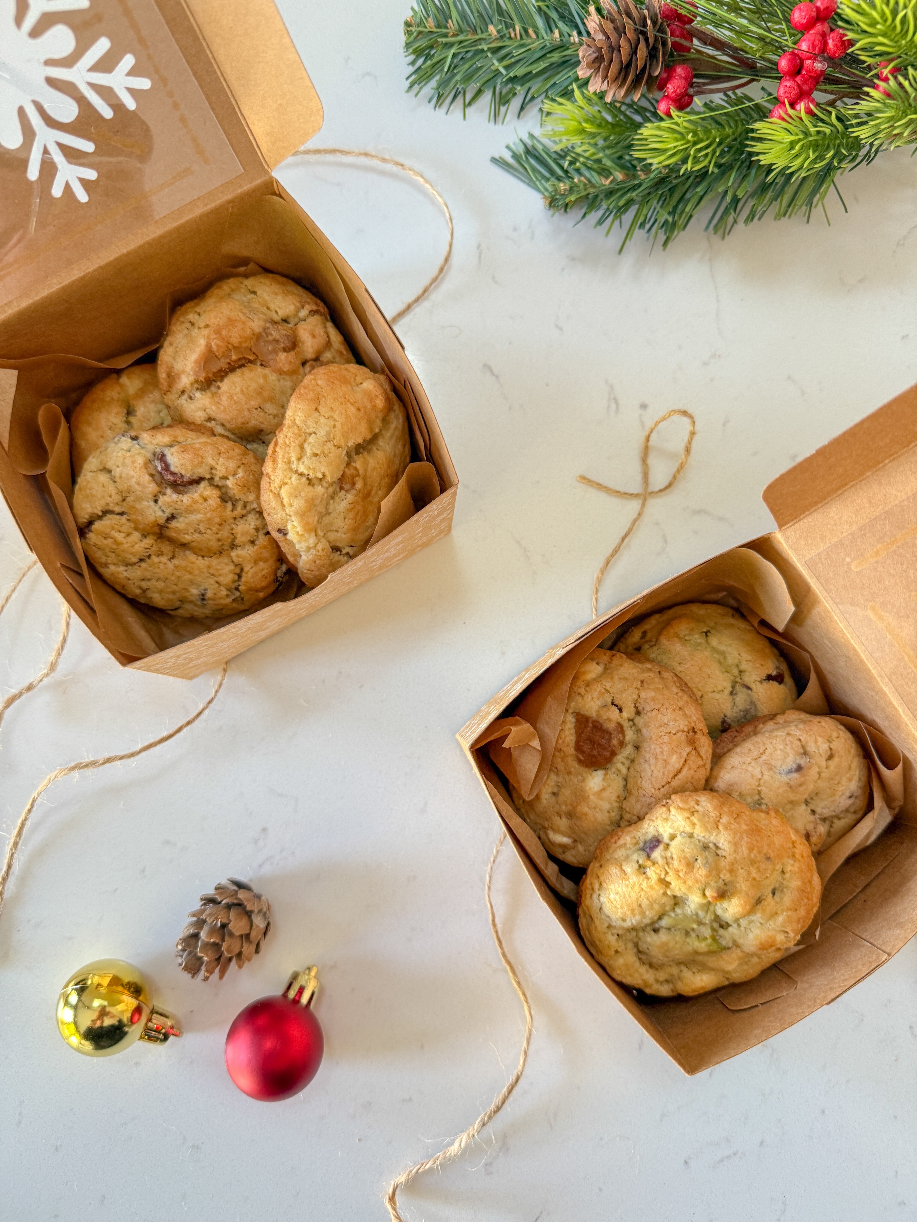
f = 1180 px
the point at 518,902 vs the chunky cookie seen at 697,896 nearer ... The chunky cookie seen at 697,896.
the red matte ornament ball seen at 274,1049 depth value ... 15 inches.
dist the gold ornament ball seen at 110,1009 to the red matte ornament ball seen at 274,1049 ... 2 inches.
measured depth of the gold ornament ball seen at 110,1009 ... 15 inches.
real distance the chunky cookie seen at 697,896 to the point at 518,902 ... 3 inches.
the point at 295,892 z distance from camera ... 16 inches.
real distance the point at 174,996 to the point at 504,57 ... 14 inches.
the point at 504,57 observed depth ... 16 inches.
